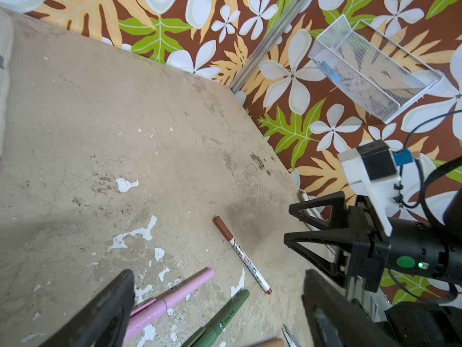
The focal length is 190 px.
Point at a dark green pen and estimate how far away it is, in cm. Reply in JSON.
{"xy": [236, 300], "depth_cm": 26.9}
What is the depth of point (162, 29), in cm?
49.8
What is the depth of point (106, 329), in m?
0.08
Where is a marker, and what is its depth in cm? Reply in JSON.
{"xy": [219, 223], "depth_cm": 32.5}
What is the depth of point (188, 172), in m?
0.35
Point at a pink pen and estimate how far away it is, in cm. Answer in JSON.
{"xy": [148, 313], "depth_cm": 19.5}
